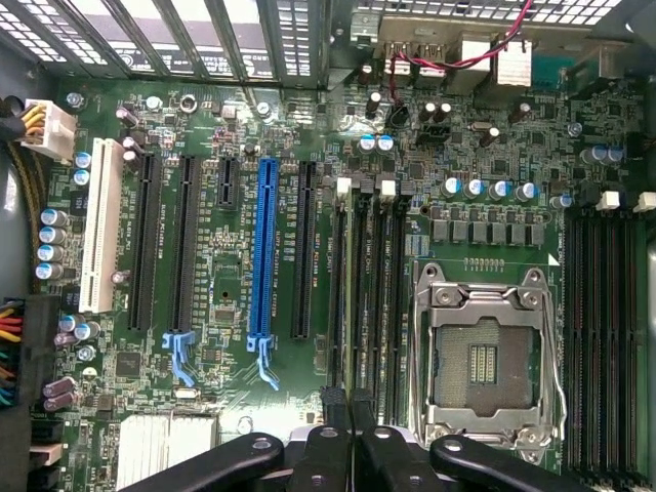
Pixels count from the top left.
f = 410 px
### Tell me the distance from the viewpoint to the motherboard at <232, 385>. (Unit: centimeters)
I'd estimate 20.5 centimetres.

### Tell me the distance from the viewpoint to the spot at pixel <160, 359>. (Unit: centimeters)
I'd estimate 20.5 centimetres.

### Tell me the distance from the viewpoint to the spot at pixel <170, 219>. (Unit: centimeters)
I'd estimate 20.9 centimetres.

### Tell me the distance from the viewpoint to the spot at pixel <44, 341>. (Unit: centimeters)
I'd estimate 19.0 centimetres.

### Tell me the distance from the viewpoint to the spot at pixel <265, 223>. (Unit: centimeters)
I'd estimate 20.6 centimetres.

